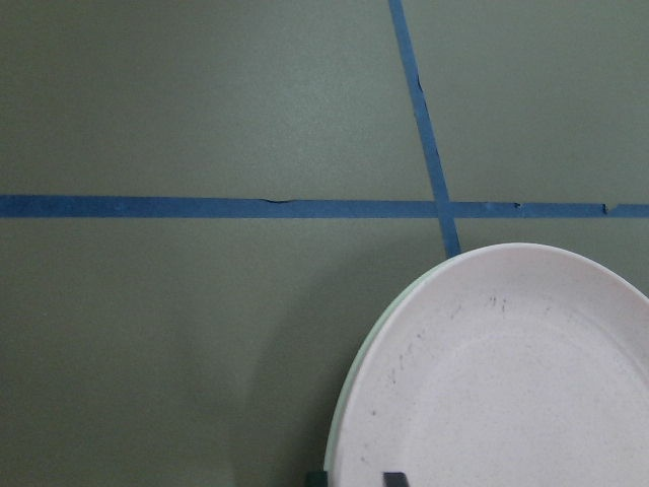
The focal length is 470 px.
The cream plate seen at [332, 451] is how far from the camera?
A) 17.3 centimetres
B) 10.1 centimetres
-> A) 17.3 centimetres
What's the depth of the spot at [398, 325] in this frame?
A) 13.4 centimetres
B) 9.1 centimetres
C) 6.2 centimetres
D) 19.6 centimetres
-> D) 19.6 centimetres
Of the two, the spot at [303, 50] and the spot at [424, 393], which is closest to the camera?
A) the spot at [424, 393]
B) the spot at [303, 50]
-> A) the spot at [424, 393]
